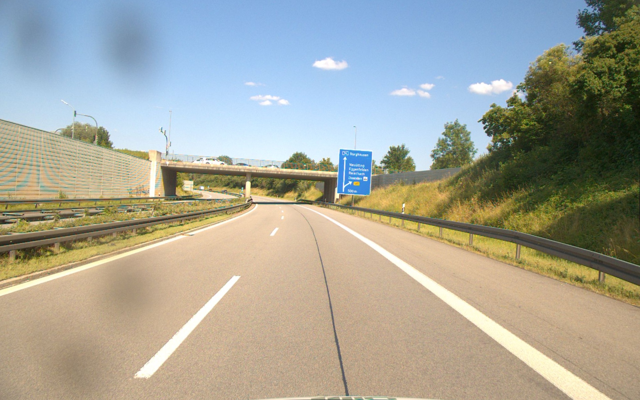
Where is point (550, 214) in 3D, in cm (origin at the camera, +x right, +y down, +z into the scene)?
(883, 65, 2111)

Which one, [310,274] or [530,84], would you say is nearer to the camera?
[310,274]

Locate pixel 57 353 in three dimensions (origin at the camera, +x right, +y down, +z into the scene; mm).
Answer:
(-2726, 1518, 5474)

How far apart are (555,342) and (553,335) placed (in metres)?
0.38

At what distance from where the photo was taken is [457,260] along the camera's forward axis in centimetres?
1344

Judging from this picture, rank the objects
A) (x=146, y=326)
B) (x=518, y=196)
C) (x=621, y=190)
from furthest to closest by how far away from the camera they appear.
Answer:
1. (x=518, y=196)
2. (x=621, y=190)
3. (x=146, y=326)

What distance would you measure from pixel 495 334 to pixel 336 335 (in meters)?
1.79

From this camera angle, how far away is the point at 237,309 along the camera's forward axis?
746 cm

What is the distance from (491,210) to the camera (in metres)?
26.0

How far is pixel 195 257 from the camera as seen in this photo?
46.0 ft

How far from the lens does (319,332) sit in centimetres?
621

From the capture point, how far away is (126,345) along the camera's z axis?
5688mm

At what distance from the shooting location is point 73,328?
645 cm

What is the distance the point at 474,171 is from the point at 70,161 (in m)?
38.1

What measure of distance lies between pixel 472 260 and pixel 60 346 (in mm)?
10093

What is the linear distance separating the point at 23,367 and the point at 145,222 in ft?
47.5

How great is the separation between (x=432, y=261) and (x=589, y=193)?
419 inches

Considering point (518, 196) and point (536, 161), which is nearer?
point (518, 196)

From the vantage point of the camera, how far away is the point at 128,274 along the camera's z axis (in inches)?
435

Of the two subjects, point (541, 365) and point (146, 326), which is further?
point (146, 326)

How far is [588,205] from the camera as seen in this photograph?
19.2 meters

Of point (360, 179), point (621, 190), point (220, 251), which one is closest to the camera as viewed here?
point (220, 251)

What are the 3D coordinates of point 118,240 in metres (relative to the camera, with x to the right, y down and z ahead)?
(-6.39, 1.28, 16.63)
